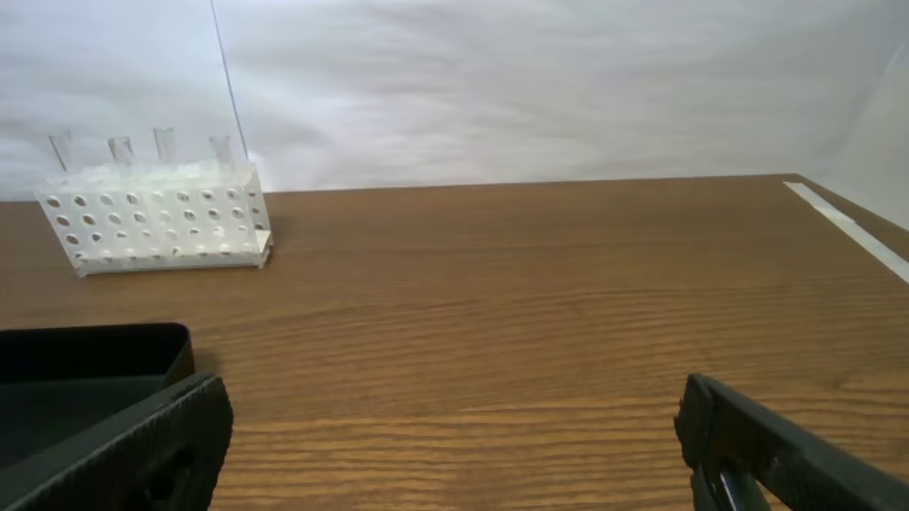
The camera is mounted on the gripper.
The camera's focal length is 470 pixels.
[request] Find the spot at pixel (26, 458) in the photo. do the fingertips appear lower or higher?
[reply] higher
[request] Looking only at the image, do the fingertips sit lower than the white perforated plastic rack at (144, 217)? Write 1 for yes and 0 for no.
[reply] 1
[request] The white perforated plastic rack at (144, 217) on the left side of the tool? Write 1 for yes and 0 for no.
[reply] 1
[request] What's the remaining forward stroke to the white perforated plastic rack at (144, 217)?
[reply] 28.3 centimeters
